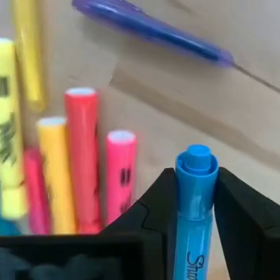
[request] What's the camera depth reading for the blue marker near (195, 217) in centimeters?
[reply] ~9.5 cm
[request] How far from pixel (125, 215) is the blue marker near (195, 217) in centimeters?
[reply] ~3.8 cm
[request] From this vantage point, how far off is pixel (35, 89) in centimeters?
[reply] ~16.1 cm
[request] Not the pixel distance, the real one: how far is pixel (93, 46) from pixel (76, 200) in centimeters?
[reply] ~10.5 cm
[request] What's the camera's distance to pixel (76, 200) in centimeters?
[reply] ~18.7 cm
